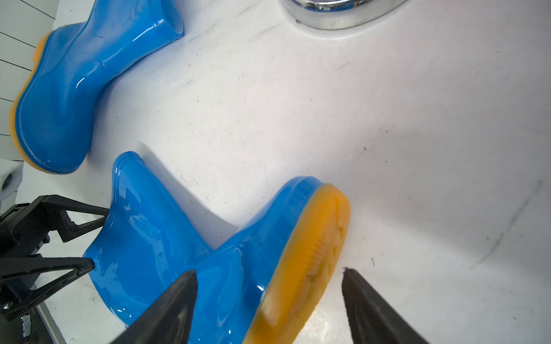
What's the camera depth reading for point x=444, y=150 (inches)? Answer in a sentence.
The distance from the camera to point x=444, y=150 is 5.2 inches.
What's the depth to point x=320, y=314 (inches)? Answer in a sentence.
Point x=320, y=314 sits 6.1 inches from the camera.
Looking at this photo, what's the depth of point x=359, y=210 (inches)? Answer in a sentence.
From the lens, point x=359, y=210 is about 5.9 inches away.
